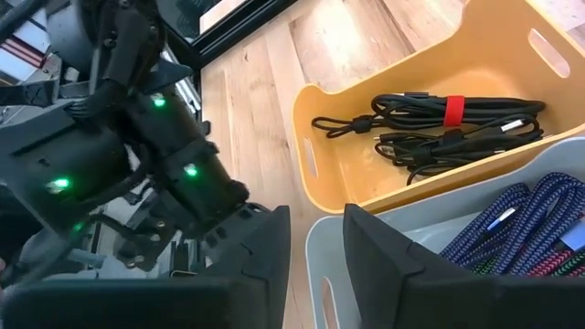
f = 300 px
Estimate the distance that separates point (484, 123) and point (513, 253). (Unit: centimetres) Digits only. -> 11.0
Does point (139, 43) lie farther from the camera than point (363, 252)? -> yes
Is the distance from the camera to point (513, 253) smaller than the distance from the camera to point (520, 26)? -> yes
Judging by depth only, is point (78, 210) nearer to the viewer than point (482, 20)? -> yes
